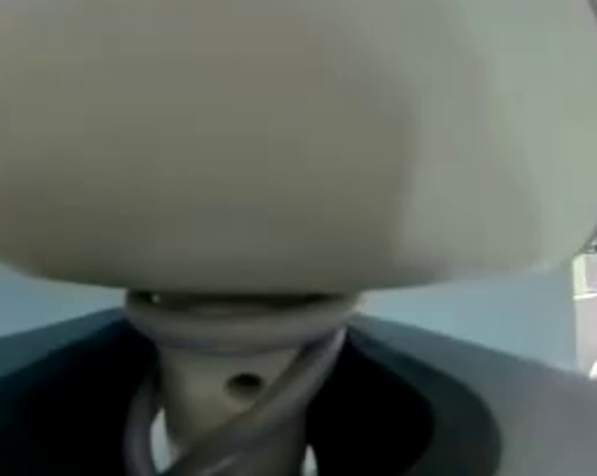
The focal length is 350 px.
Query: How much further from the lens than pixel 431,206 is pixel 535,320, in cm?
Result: 43.3
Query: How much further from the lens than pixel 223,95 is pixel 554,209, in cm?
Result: 2.0
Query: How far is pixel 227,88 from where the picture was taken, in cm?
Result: 5.6
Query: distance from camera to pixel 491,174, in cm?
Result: 7.1
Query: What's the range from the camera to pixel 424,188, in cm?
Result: 6.9
